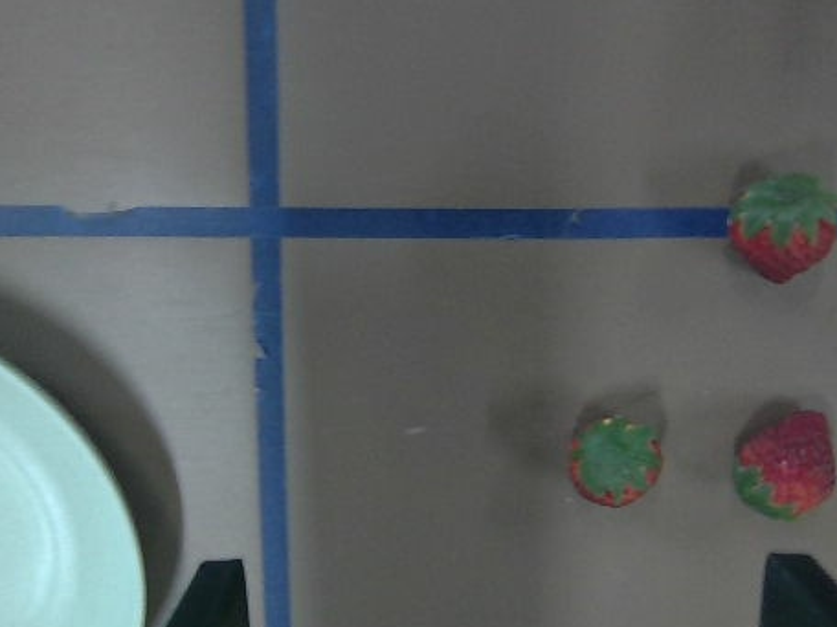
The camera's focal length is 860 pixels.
**Bucketing x into two bins where bin 0 is the right half, which does the strawberry at [782, 224] fall in, column 0 or column 1?
A. column 0
B. column 1**
A

**If you faced the camera, which of your ears, right or left, would be farther from the strawberry at [782, 224]?
A. left
B. right**
B

